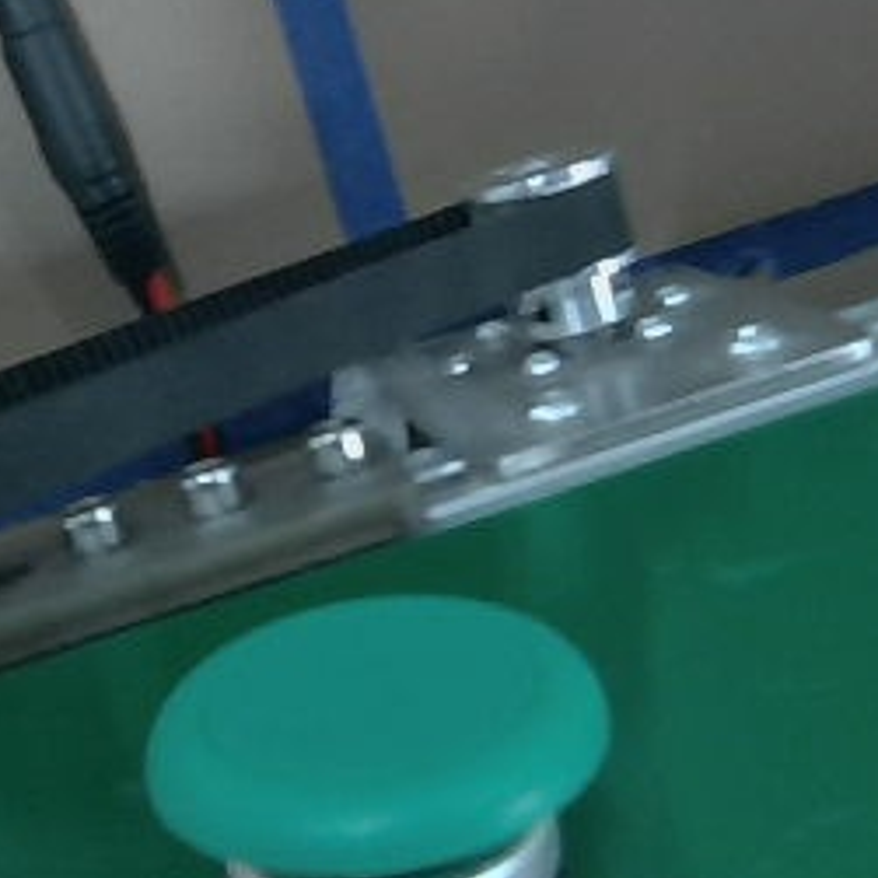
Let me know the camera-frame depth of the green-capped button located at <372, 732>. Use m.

The depth of the green-capped button located at <372, 732> is 0.14 meters.

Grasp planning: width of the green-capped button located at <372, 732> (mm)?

The real width of the green-capped button located at <372, 732> is roughly 40 millimeters.

